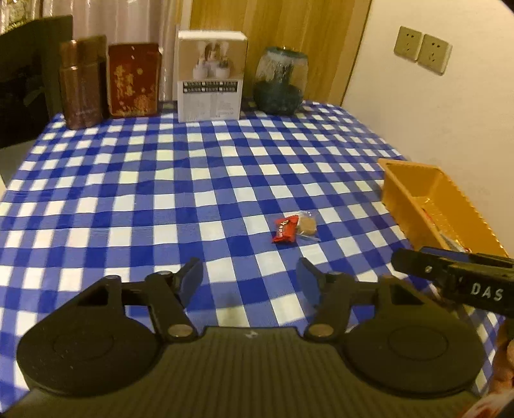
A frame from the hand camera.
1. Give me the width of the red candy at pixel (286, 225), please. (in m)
Roughly 0.023 m.
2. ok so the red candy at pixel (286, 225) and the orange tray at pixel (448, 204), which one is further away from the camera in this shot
The orange tray is farther.
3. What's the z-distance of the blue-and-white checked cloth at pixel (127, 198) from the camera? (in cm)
Somewhere near 28.8 cm.
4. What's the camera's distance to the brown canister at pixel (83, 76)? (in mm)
335 mm or so.
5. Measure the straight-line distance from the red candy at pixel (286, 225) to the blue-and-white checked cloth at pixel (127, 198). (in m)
Roughly 0.206 m in a straight line.
